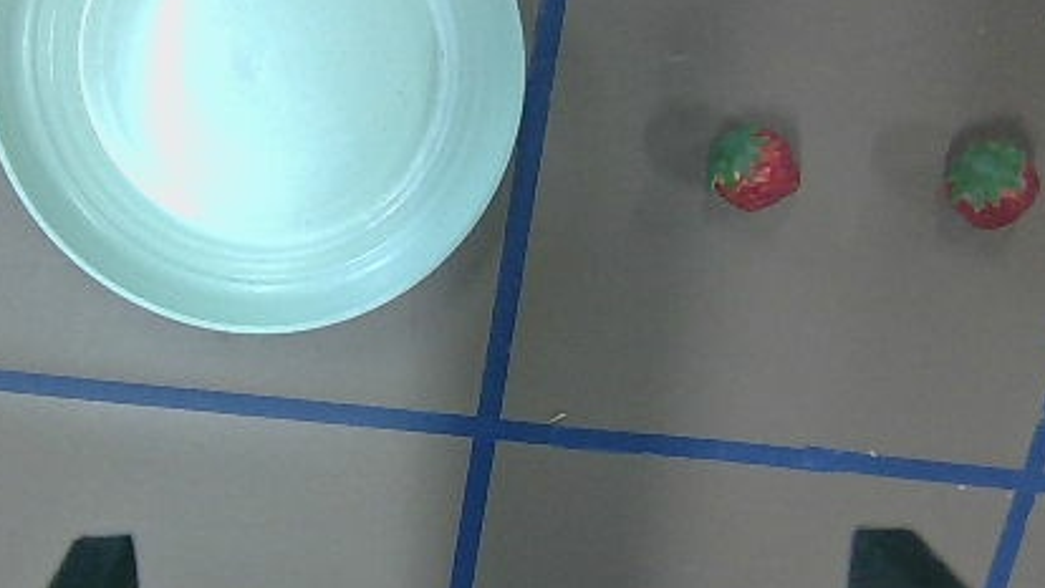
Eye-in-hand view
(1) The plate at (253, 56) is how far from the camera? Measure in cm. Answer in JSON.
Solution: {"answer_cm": 44.2}
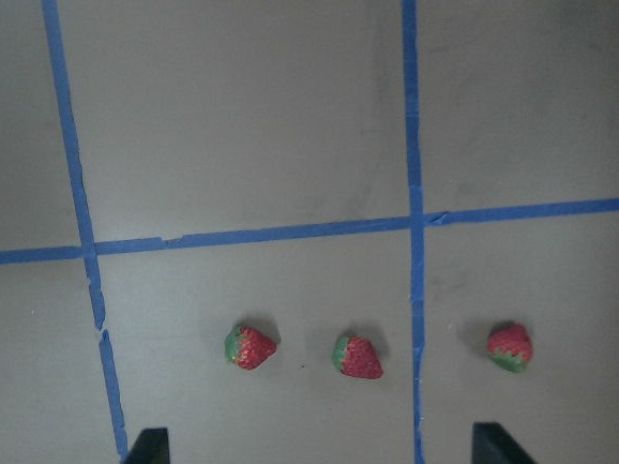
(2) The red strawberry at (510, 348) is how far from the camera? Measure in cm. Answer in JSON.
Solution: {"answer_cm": 36.5}
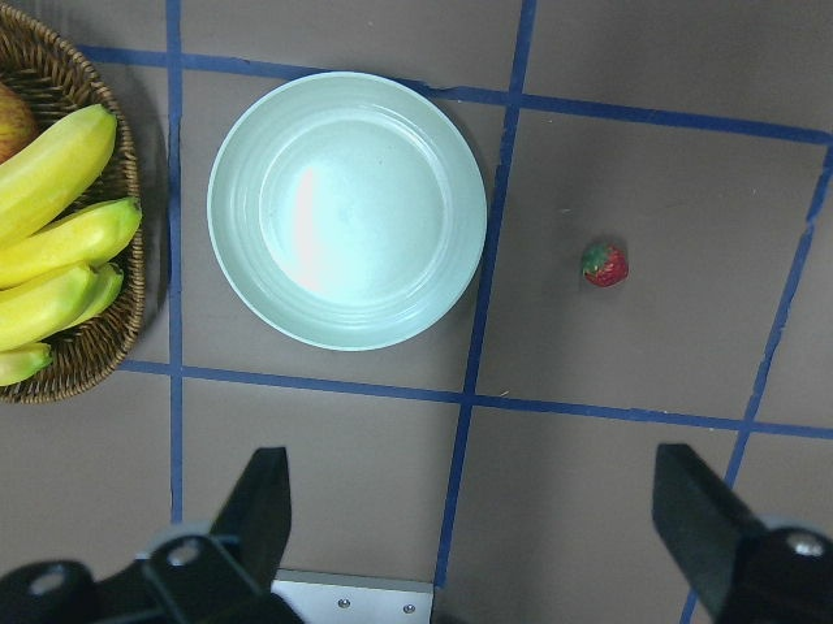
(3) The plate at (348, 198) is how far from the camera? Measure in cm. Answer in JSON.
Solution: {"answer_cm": 44.4}
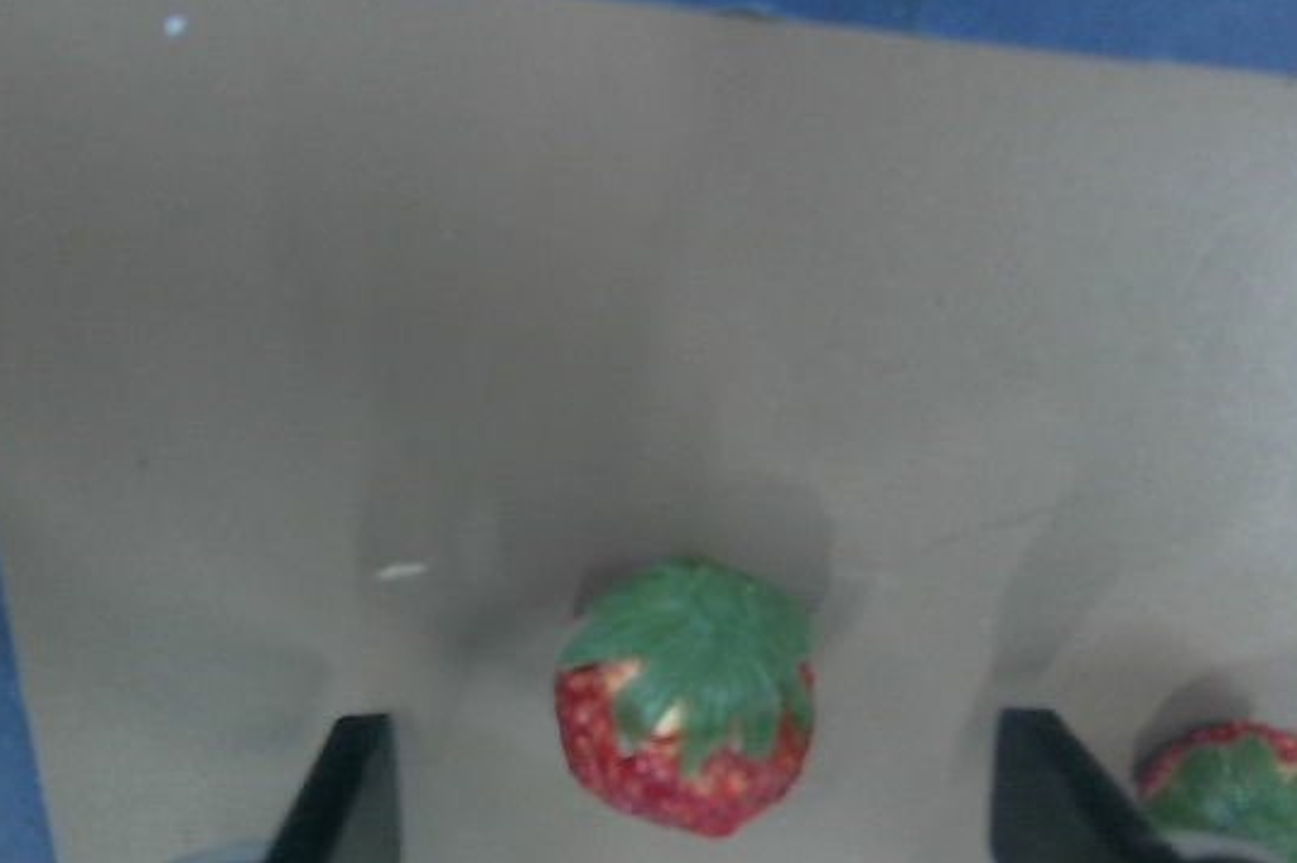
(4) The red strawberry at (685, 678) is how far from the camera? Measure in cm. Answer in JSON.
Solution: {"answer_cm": 13.4}
